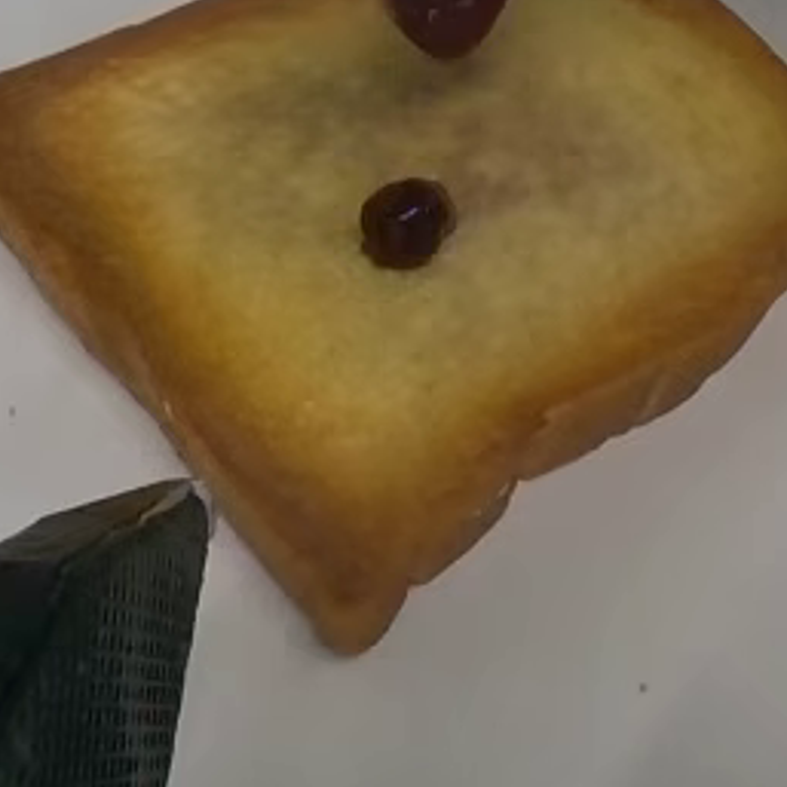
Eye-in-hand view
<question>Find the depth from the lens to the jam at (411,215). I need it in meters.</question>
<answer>Looks like 0.186 meters.</answer>
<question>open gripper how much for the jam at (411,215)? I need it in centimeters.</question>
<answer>I'd estimate 1.5 centimeters.</answer>
